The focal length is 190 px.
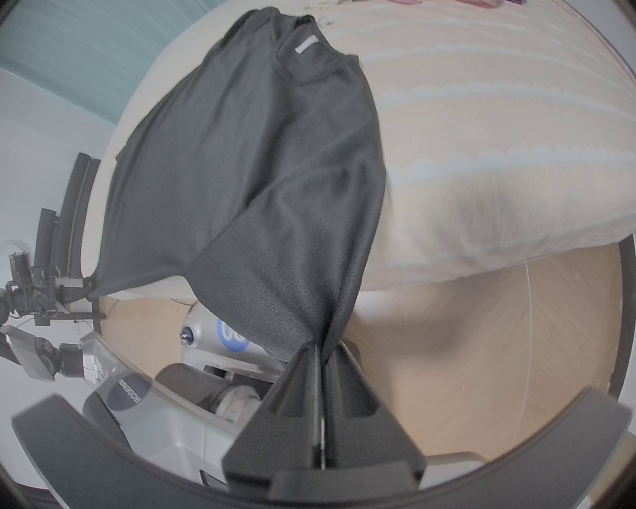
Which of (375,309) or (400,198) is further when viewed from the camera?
(375,309)

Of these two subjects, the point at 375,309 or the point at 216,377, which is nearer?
the point at 216,377

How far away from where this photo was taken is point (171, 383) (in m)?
0.237

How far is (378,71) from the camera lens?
0.451 feet

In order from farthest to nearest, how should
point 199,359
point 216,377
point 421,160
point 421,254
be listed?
point 199,359 → point 216,377 → point 421,254 → point 421,160

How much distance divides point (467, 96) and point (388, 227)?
0.145 metres

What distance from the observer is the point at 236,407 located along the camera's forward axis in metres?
0.230

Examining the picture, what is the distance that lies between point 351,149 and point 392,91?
0.275 ft

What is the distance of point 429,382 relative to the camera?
1.402 ft

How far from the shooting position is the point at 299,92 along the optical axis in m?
0.148

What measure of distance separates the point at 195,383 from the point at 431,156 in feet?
1.381

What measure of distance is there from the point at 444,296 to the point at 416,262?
0.392 meters

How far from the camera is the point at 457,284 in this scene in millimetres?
432

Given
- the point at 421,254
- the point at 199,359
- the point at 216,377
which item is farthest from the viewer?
the point at 199,359

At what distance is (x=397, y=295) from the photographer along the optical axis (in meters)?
0.480

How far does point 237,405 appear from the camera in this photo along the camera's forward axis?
0.234 metres

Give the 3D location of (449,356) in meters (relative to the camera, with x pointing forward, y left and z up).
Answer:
(0.419, -0.345, -0.273)

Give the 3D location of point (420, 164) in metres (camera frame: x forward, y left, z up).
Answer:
(0.122, -0.076, 0.065)

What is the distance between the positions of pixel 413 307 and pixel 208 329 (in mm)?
495

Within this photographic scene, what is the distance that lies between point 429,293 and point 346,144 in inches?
18.15

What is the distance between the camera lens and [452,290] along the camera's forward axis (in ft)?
1.424

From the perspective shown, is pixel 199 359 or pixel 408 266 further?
pixel 199 359

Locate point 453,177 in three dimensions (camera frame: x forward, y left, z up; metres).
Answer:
(0.115, -0.098, 0.054)
